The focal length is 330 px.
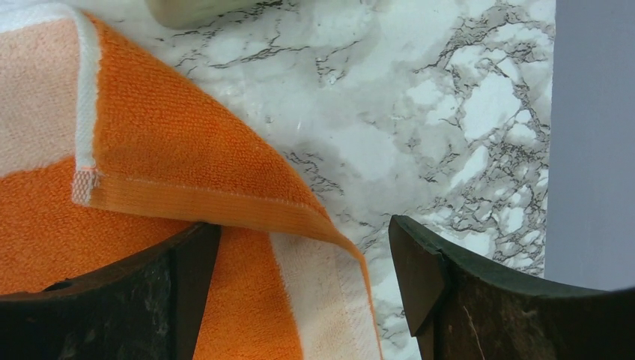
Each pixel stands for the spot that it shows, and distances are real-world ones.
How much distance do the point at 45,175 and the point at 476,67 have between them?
23.6 centimetres

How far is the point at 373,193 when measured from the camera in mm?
193

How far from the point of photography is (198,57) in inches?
5.46

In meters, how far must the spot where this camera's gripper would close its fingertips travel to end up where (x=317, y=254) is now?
0.040

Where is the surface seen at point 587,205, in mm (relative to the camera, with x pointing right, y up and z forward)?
(241, -21, 289)

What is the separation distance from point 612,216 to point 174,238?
1.143ft

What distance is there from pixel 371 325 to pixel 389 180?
0.096 meters

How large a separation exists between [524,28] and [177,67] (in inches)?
8.94

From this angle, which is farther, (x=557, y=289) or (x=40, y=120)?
(x=40, y=120)

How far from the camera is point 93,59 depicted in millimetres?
117

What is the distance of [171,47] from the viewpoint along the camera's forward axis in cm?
13.4

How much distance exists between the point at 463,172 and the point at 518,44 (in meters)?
0.097

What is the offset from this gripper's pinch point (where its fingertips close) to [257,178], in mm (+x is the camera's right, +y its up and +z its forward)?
(-22, 20, 1)

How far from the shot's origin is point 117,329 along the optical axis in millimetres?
72

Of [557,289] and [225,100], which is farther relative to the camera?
[225,100]

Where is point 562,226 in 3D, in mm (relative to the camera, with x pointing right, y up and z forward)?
(219, -39, 290)

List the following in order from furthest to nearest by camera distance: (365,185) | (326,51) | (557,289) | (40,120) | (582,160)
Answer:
(582,160) → (365,185) → (326,51) → (40,120) → (557,289)

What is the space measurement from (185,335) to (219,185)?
0.062 meters

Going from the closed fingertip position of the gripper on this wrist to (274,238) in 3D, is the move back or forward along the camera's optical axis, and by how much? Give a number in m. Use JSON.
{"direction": "forward", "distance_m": 0.020}

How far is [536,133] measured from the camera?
0.820ft

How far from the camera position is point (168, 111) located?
0.424ft

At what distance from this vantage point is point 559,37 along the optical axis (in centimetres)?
24.0

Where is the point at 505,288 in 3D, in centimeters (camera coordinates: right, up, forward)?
(3.8, -2.2, 6.5)

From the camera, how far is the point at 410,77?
188 millimetres

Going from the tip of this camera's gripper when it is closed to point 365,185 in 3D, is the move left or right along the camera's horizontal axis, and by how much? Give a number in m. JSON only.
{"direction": "right", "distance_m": 0.033}

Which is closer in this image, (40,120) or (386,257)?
(40,120)

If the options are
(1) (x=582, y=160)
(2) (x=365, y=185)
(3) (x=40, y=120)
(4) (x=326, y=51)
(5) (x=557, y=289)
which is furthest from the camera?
(1) (x=582, y=160)
